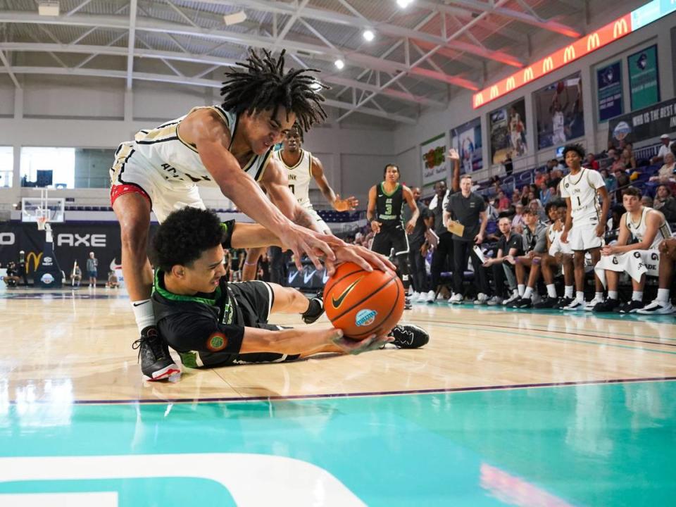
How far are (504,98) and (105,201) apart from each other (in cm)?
1695

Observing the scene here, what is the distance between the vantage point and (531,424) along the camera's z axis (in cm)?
161

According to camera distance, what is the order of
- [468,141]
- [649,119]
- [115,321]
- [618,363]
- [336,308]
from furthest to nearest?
[468,141] → [649,119] → [115,321] → [618,363] → [336,308]

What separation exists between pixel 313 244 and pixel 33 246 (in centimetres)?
2421

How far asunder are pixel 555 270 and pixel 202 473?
776 cm

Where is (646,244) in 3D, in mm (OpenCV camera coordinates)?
(3271, -93, 6230)

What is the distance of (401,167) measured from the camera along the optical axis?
27.9m

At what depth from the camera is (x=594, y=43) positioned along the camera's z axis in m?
15.8

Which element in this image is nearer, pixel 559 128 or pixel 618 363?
pixel 618 363

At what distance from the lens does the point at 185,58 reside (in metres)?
21.6

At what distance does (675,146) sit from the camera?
1073 centimetres

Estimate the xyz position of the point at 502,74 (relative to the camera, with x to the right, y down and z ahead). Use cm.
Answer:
(573, -625, 2045)

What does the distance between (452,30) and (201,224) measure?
1890cm

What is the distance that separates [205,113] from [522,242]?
6.81 meters

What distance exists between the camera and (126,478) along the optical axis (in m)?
1.20

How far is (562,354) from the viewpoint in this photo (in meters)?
3.12

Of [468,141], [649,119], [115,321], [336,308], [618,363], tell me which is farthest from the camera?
[468,141]

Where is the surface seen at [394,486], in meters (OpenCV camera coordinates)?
(0.11, 0.45, 1.13)

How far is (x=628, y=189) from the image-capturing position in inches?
255

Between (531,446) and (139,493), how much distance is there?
0.88 meters

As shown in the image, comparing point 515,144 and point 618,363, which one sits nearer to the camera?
point 618,363

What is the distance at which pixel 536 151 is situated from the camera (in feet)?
61.3
